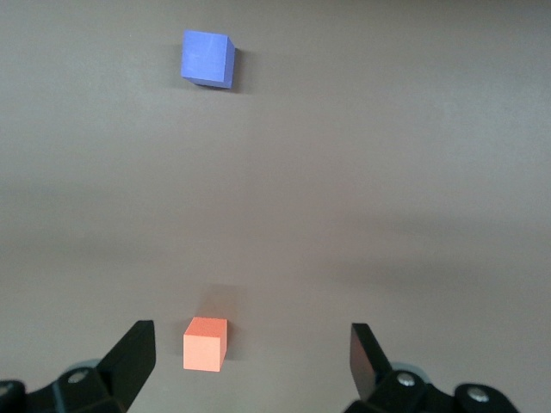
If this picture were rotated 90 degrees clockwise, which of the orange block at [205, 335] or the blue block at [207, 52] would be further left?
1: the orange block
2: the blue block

1

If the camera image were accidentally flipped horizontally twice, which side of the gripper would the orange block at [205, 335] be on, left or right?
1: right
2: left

2

